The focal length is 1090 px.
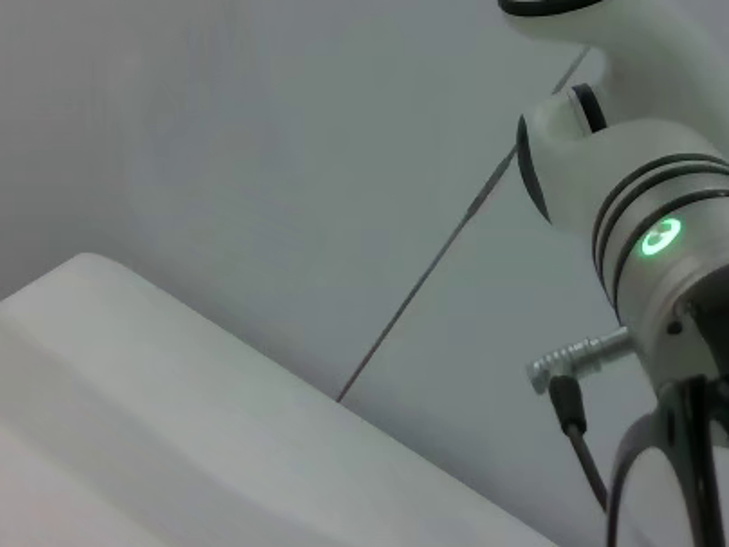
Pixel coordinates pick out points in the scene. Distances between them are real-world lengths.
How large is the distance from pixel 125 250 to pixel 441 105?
0.233 meters

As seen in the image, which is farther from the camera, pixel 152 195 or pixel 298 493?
pixel 152 195

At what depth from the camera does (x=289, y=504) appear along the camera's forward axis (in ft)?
1.927

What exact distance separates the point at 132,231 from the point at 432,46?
23.5 cm

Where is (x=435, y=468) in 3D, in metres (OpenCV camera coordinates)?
(0.050, 0.136, 0.760)

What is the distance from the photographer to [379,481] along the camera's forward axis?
2.237 ft

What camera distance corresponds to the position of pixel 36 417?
51.9 centimetres

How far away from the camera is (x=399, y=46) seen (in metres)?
0.695

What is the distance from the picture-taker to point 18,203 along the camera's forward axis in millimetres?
744

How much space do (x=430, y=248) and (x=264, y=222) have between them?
0.112m

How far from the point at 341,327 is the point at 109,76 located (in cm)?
22.3

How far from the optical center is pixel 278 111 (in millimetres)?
713

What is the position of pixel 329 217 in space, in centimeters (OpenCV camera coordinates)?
(-2.3, -3.7, 72.9)

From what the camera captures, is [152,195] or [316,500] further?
[152,195]

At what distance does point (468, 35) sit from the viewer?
689 millimetres

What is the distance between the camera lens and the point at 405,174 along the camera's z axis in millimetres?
716

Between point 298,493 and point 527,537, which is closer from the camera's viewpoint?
point 298,493

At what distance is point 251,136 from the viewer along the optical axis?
0.719 metres

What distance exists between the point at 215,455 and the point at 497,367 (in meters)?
0.236

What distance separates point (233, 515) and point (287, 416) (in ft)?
0.477

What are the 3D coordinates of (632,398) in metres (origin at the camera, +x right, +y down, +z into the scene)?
(0.185, 0.086, 0.745)
